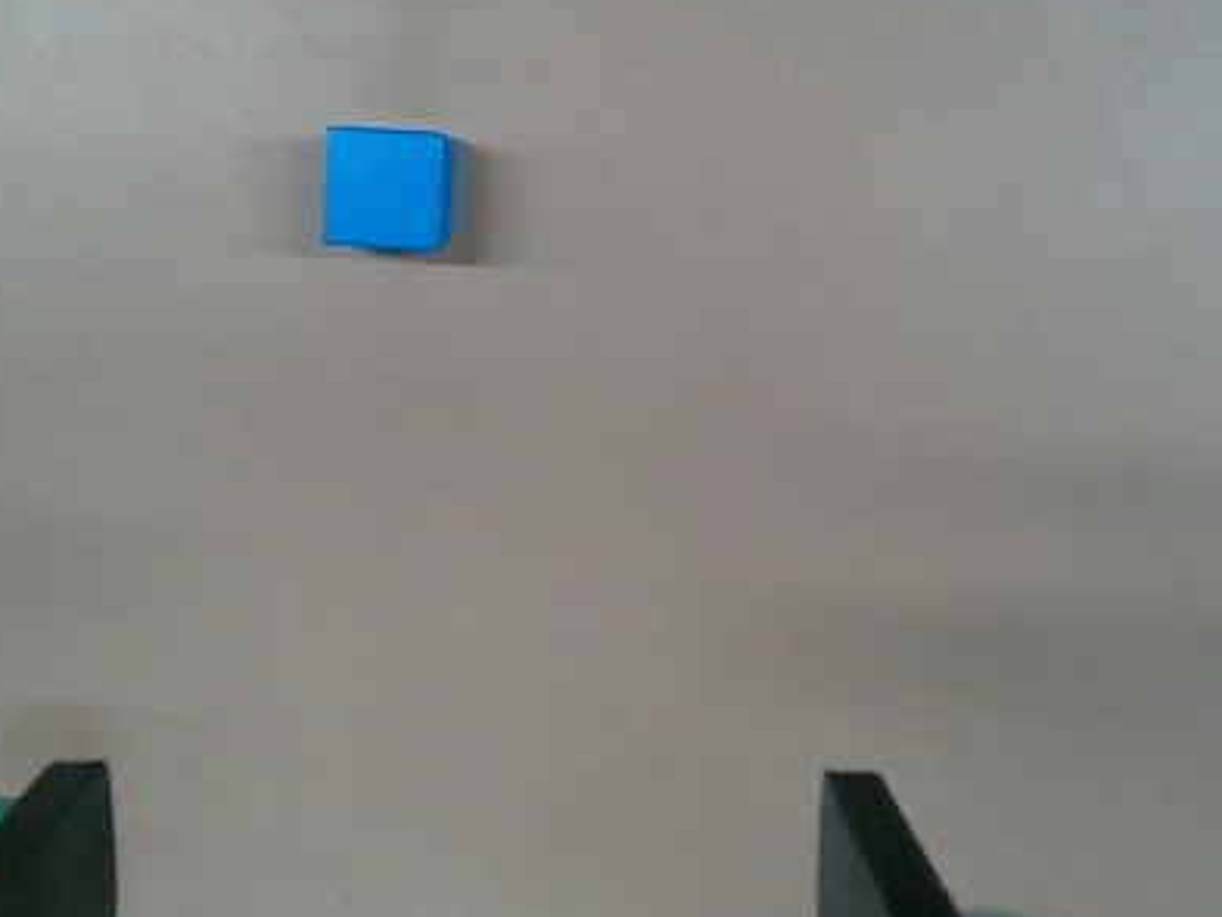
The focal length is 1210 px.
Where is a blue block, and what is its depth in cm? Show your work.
Pixel: (387, 178)
Edges: (324, 188), (452, 188)
Span in the image = 452 - 324 = 128 px
Actual span ≈ 5.2 cm
Distance from the camera = focal length * actual span / span in the image = 1210 * 5.2 / 128 = 49.2 cm
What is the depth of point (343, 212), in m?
0.493
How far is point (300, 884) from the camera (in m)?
0.596
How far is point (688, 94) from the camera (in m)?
0.530
